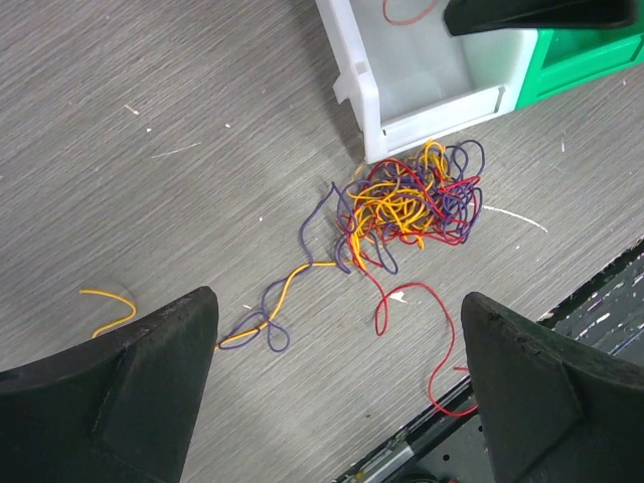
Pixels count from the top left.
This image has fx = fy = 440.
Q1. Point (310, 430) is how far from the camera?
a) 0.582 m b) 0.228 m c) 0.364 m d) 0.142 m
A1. c

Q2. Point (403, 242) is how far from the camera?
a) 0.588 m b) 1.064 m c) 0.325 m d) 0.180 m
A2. c

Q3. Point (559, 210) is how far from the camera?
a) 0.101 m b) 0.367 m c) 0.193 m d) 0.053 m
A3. b

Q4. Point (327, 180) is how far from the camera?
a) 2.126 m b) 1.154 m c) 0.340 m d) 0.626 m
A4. c

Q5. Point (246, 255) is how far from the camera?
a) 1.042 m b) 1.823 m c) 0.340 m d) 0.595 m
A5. c

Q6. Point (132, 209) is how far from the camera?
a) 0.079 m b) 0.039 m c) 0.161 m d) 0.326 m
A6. d

